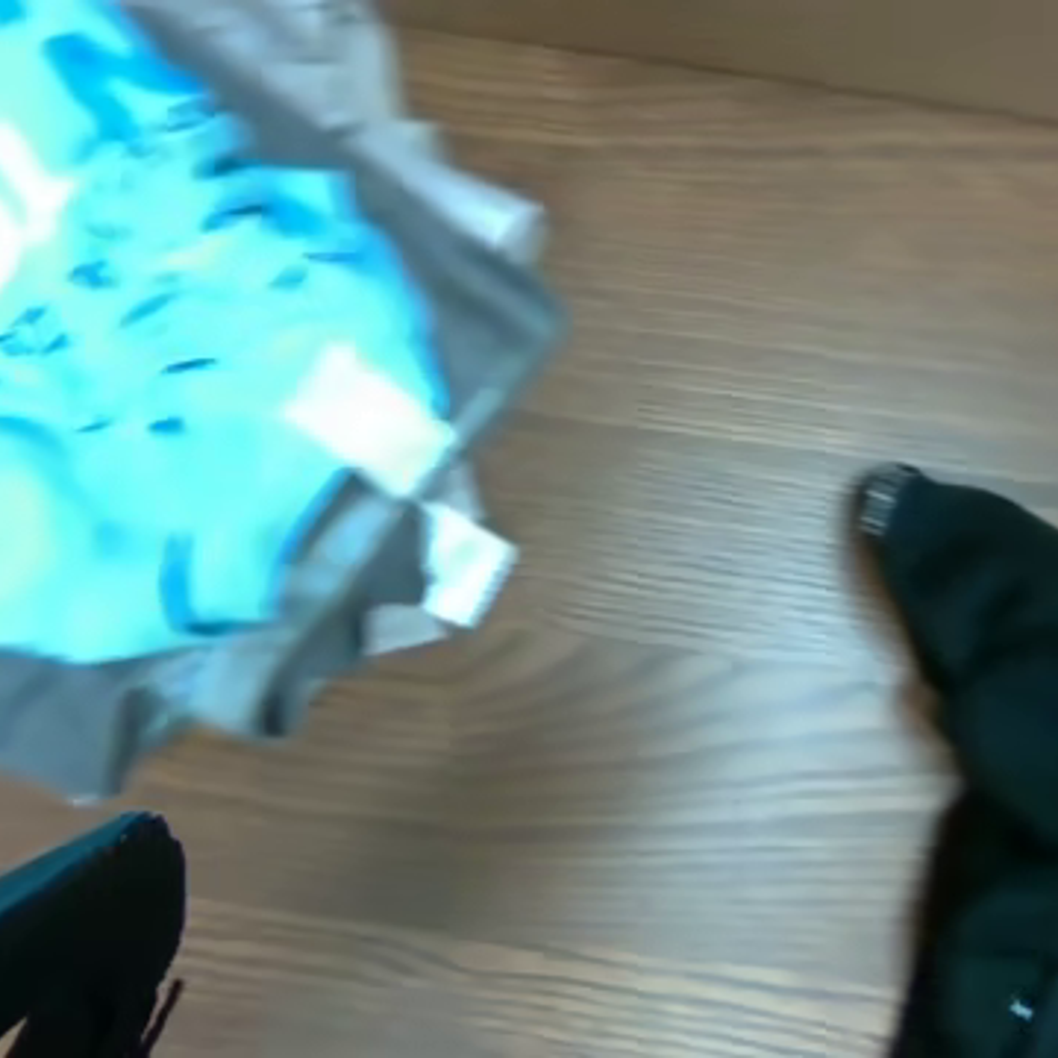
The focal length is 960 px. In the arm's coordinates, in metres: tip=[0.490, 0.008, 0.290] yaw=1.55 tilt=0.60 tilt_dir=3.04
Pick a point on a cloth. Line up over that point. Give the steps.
Cloth: pixel (39, 362)
Spot straight below the gripper: (597, 714)
Offset right in the picture ≈ -0.180 m
Offset up in the picture ≈ 0.113 m
Picture right, in the arm's axes = (cos(yaw), sin(yaw)) = (cos(1.55), sin(1.55)) = (0.021, 1.000)
Picture up, in the arm's axes = (-sin(yaw), cos(yaw)) = (-1.000, 0.021)
Move = offset right × picture right + offset up × picture up = -0.180 × (0.021, 1.000) + 0.113 × (-1.000, 0.021) = (-0.117, -0.178) m
New position = tip + move = (0.490, 0.008) + (-0.117, -0.178) = (0.373, -0.170) m
Length of the move = √((-0.117)² + (-0.178)²) = 0.213 m
Lined up before the move (within 0.02 m)? 0.213 ≥ 0.02, so no
